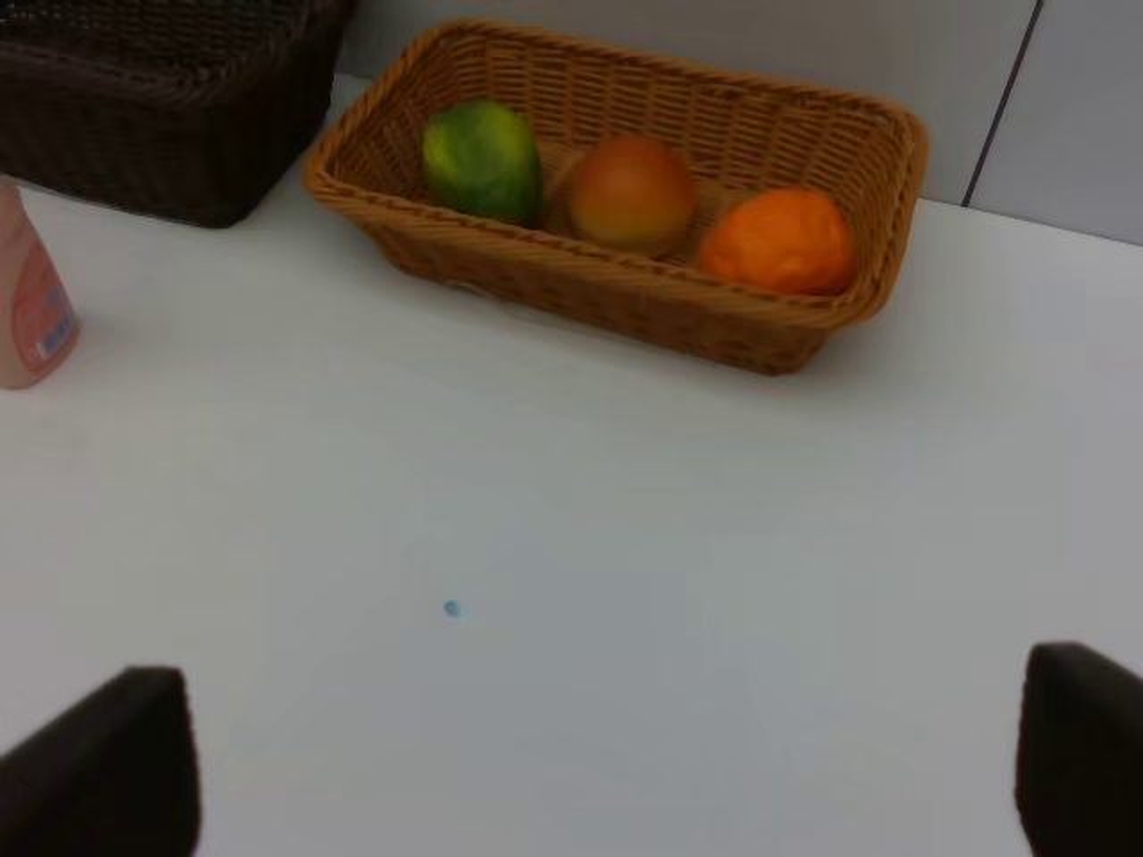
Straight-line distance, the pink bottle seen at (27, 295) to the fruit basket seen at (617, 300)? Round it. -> 0.26 meters
